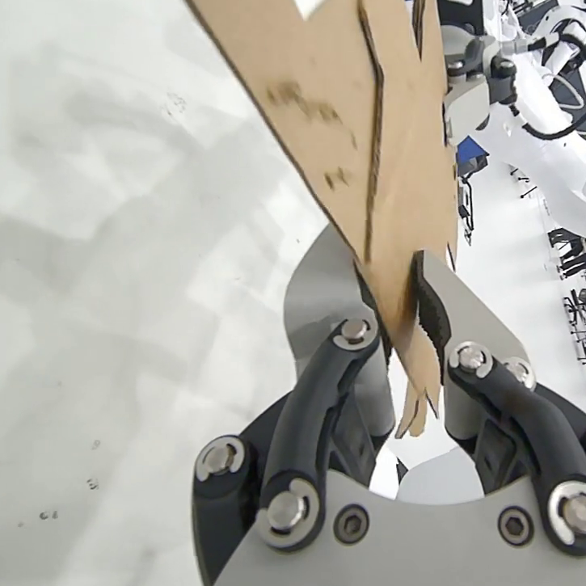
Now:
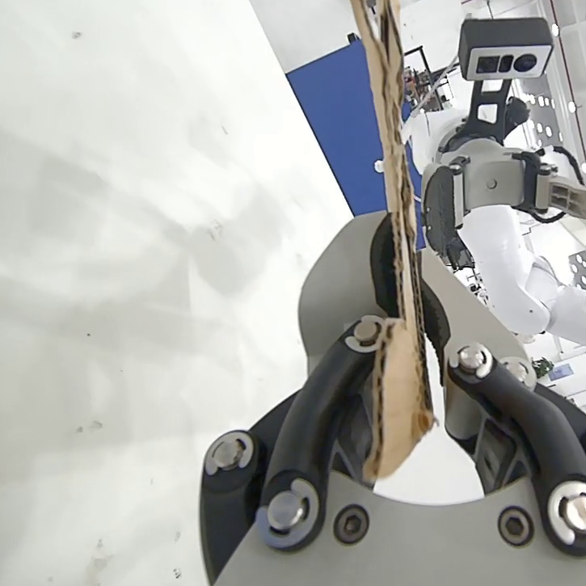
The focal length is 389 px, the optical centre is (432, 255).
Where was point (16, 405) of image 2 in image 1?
out of view
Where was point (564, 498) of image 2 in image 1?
on the gripper
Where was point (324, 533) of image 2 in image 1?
on the gripper
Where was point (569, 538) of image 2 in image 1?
on the gripper
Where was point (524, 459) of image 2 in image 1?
on the gripper
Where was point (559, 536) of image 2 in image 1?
on the gripper
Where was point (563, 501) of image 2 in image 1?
on the gripper
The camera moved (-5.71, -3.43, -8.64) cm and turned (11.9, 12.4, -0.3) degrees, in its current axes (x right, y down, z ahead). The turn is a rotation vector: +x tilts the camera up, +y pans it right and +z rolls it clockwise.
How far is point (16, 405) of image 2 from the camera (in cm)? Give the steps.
In image 1: out of view, so can't triangulate
Depth by eye ≈ 15.6 cm
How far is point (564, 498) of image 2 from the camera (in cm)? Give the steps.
In image 1: it moves with the camera, so can't triangulate
Depth by eye ≈ 6.0 cm
